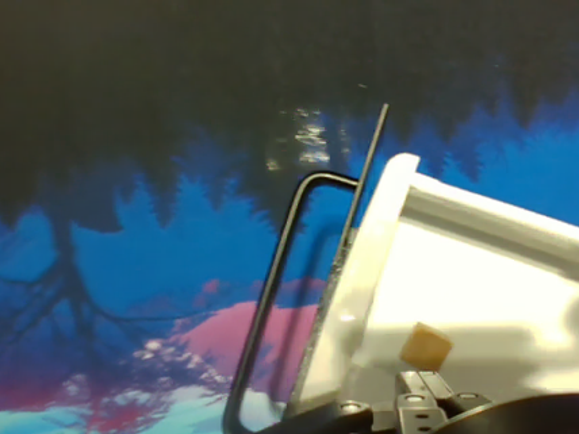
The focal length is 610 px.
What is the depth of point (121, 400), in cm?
43.6
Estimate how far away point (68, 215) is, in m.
0.431
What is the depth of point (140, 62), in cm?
42.3
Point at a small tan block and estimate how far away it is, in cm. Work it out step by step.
Location: (425, 346)
Edges: (408, 339), (445, 360)
Apparent size = √((445 − 408)² + (360 − 339)²) = 43 px
True size ≈ 2.1 cm
Distance = focal length × true size / apparent size = 610 × 2.1 / 43 = 29.8 cm
